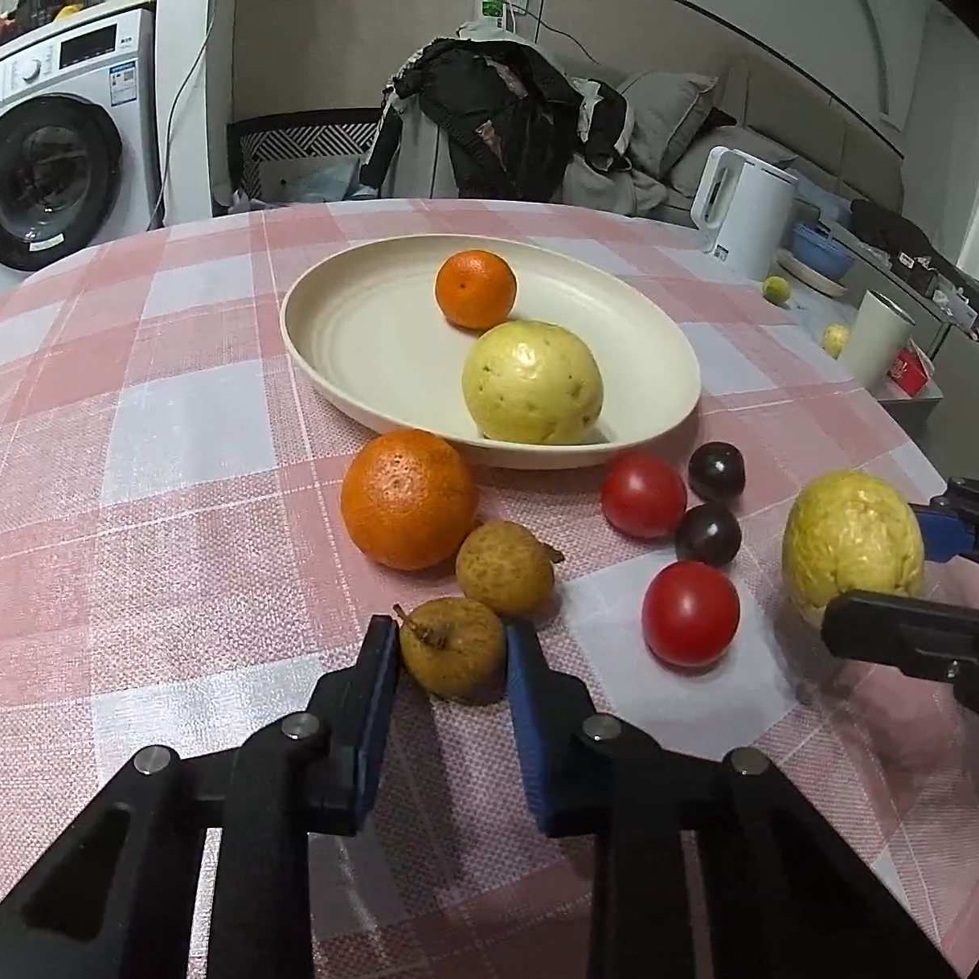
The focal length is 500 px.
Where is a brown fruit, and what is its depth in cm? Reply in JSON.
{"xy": [505, 567], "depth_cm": 13.0}
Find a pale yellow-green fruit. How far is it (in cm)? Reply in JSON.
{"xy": [531, 382], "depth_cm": 15.3}
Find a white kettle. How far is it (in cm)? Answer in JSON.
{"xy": [747, 210], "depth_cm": 64.0}
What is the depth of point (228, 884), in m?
0.044
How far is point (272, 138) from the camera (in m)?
1.264
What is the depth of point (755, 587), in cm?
16.2
